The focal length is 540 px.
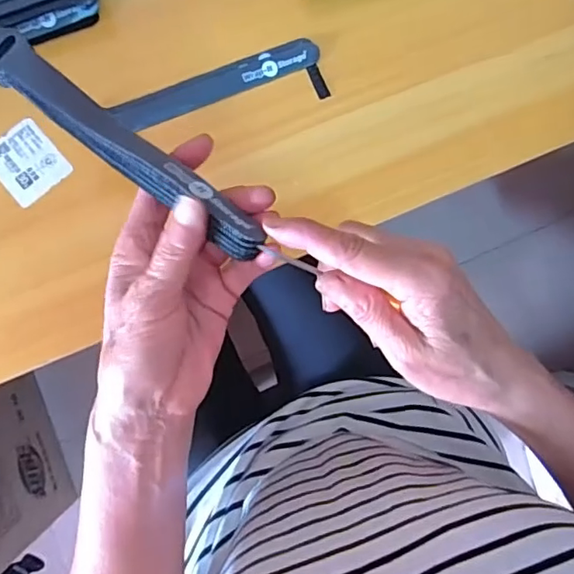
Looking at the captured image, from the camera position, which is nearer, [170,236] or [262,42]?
[170,236]

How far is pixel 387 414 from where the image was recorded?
0.453 meters

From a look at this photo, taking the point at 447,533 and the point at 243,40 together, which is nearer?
the point at 447,533

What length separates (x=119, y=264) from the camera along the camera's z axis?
0.901 feet

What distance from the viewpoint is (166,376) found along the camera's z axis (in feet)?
0.881

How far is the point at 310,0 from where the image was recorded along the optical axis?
442 mm

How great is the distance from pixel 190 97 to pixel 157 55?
0.049 meters

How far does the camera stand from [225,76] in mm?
437

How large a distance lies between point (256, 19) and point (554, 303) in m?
0.757

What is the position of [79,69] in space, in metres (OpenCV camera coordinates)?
(-0.171, -0.180, 0.425)

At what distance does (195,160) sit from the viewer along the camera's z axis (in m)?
0.290

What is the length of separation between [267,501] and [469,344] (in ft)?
0.566

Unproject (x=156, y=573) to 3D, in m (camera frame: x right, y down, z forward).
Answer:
(-0.069, 0.148, 0.302)

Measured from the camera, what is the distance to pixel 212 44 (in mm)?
443

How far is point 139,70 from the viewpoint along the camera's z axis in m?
0.437

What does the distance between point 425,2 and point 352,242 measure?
30.9 centimetres

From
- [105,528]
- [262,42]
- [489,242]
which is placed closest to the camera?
[105,528]

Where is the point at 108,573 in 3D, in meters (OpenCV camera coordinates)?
(-0.091, 0.144, 0.292)

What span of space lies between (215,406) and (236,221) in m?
0.352

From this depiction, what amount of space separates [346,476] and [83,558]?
0.152 m

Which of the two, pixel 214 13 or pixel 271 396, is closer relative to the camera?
pixel 214 13

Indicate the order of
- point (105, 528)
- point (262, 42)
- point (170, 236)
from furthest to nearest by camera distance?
point (262, 42) > point (105, 528) > point (170, 236)

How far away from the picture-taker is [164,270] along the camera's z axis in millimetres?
256
